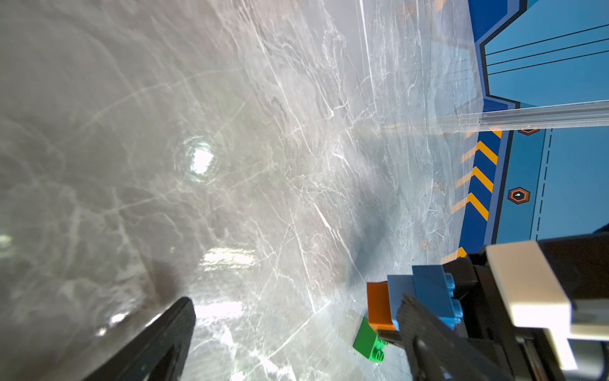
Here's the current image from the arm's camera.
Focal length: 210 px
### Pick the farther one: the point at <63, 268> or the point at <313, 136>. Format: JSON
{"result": "point at <313, 136>"}

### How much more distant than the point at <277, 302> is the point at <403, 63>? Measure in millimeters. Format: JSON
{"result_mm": 95}

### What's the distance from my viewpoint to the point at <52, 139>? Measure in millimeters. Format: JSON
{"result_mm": 69}

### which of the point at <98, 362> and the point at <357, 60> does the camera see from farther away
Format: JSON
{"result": "point at <357, 60>"}

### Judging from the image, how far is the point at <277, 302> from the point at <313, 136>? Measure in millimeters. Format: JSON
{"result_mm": 111}

